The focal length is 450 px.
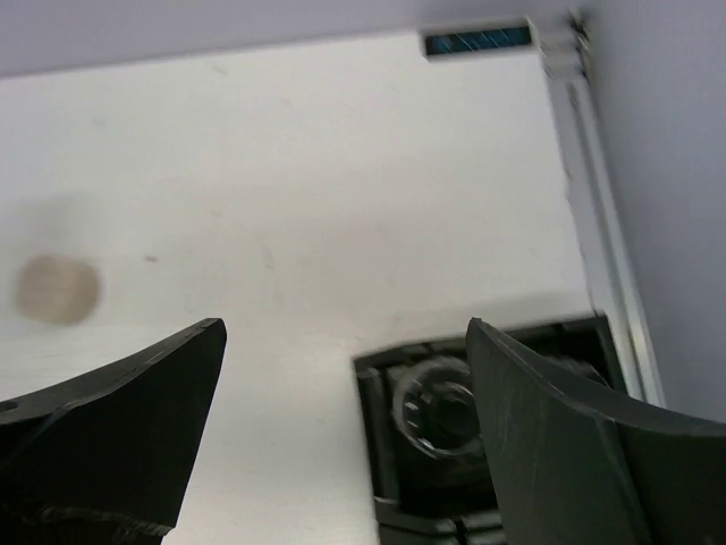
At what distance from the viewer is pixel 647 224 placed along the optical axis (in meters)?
0.399

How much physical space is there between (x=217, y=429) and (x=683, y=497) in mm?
376

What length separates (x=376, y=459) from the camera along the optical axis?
1.094 feet

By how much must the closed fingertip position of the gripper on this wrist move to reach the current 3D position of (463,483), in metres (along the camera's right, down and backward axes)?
(0.079, 0.132, -0.173)

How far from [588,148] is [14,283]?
1.878 feet

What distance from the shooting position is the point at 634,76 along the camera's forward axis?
0.398 metres

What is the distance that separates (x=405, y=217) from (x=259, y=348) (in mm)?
177

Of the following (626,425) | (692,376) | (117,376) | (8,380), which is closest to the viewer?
(626,425)

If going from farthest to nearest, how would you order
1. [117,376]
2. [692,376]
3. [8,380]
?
[8,380]
[692,376]
[117,376]

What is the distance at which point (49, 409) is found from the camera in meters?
0.073

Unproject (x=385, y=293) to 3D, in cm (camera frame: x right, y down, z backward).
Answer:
(1.9, 1.3, -39.5)

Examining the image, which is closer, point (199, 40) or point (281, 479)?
point (281, 479)

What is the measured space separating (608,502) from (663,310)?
396 mm

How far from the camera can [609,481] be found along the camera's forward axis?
63mm

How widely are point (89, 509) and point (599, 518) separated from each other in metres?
0.086

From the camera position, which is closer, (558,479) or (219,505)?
(558,479)

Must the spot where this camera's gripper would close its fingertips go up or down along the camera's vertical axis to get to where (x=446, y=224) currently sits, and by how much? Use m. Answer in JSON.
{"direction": "up", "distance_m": 0.067}

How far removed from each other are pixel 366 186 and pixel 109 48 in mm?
298

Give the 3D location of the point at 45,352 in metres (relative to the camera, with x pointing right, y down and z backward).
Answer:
(-0.292, 0.067, -0.403)

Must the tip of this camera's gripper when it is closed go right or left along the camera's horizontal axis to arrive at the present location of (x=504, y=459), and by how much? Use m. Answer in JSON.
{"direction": "right", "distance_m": 0.041}

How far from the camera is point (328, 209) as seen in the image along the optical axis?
0.417 meters

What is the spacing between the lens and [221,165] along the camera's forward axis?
0.436 m

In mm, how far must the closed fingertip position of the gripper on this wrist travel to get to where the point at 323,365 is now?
242

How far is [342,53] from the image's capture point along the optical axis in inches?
17.97

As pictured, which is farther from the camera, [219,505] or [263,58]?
[263,58]

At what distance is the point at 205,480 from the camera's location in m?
0.368

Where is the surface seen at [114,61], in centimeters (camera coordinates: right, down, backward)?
(-26.2, -22.8, -46.1)
